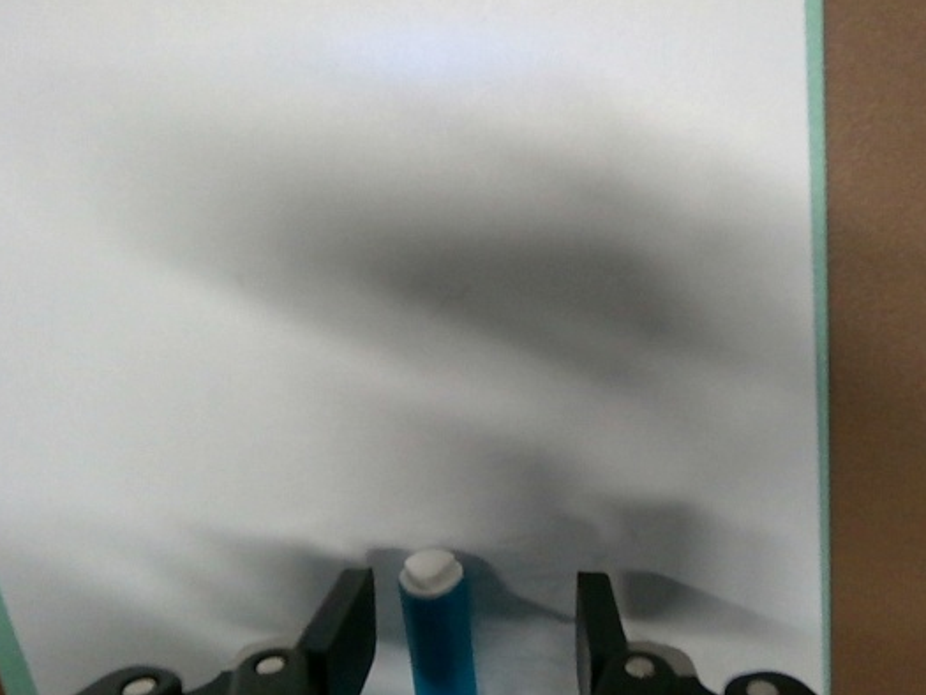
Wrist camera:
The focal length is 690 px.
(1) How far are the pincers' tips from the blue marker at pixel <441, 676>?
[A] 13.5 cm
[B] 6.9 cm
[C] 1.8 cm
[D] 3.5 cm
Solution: [C] 1.8 cm
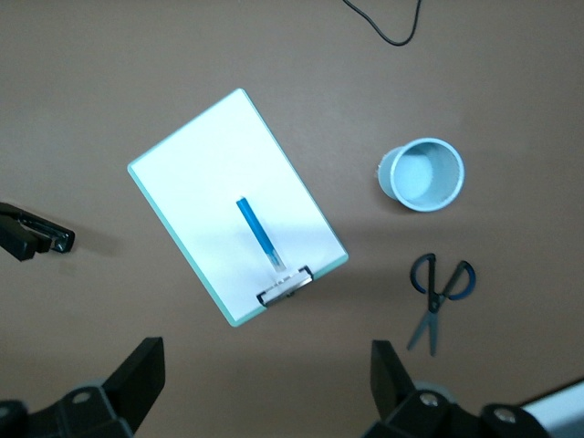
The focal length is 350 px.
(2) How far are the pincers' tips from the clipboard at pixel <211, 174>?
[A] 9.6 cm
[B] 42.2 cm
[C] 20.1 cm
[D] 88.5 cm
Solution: [B] 42.2 cm
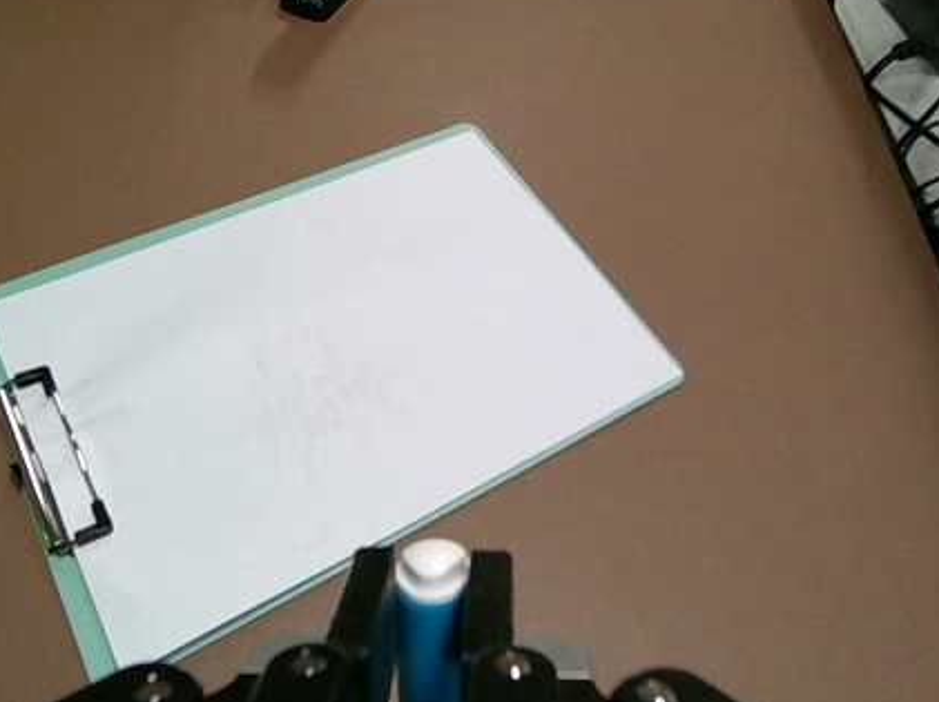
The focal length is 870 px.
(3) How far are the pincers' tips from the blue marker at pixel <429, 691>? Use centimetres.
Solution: 1.8 cm
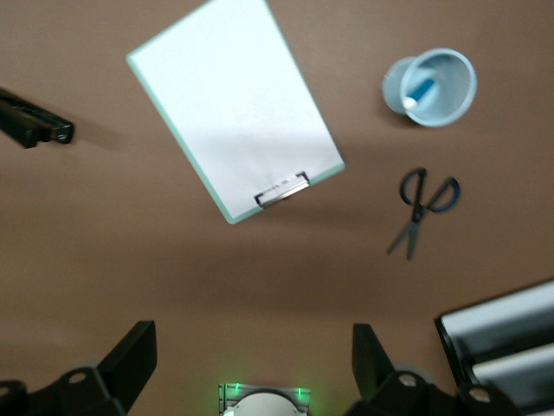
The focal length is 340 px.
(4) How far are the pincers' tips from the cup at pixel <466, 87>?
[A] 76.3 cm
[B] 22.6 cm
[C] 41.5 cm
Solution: [C] 41.5 cm
